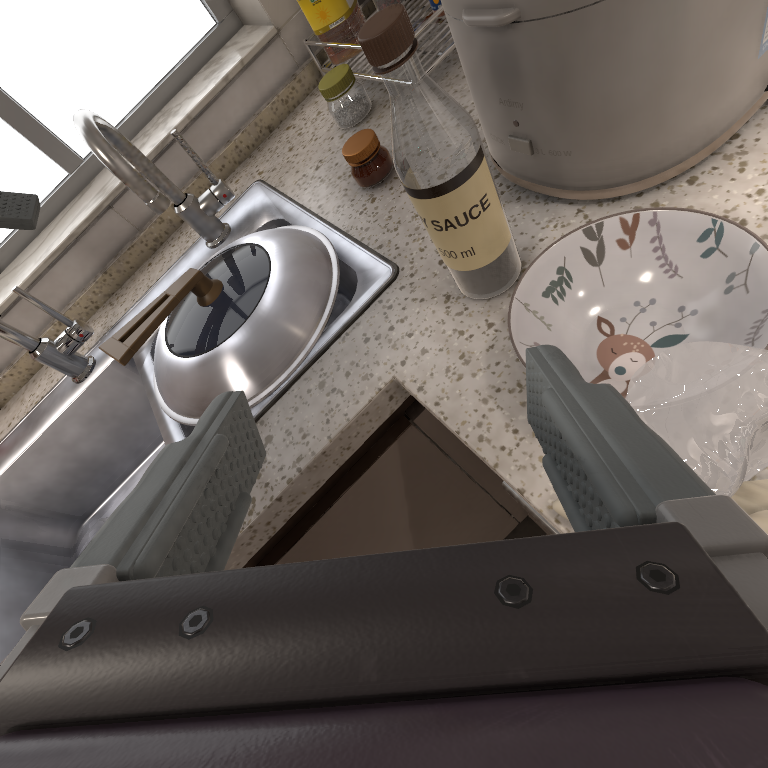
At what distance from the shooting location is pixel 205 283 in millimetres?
549

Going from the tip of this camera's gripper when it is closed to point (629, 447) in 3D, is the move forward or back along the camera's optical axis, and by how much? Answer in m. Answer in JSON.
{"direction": "back", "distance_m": 0.063}

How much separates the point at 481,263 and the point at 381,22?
188 millimetres

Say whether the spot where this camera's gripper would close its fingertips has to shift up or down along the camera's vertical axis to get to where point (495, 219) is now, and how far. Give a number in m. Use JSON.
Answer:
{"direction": "up", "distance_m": 0.142}

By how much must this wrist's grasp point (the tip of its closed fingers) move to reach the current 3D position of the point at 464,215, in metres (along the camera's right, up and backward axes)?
(0.062, 0.139, -0.190)

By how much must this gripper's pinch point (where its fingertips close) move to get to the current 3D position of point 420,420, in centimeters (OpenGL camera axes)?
(4.4, -3.8, -39.1)

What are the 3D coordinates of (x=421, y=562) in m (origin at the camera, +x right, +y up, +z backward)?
(0.005, -0.026, -0.063)

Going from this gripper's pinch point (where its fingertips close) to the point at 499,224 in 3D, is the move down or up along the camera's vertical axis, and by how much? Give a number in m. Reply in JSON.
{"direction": "up", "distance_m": 0.140}

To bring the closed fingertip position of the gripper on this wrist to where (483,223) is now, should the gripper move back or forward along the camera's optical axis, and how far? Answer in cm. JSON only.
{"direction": "forward", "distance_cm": 20.2}

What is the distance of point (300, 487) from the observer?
17.81 inches

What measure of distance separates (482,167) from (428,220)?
2.20 inches

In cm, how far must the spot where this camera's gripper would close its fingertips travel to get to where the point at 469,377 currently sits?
25.8

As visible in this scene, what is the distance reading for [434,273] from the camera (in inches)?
18.94

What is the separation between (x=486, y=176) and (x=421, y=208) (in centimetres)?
5.4

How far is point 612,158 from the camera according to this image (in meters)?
0.377

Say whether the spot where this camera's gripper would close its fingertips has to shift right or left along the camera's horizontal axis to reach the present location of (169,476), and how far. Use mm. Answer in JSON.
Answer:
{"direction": "left", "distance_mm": 55}

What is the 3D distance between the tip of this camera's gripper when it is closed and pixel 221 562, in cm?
7.0

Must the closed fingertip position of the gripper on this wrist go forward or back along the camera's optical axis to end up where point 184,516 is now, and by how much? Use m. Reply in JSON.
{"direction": "back", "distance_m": 0.052}

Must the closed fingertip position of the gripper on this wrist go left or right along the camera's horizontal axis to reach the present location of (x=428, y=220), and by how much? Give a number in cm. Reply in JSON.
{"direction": "right", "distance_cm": 3.5}

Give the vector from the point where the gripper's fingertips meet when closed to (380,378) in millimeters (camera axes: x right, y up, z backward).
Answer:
(-5, 13, -295)
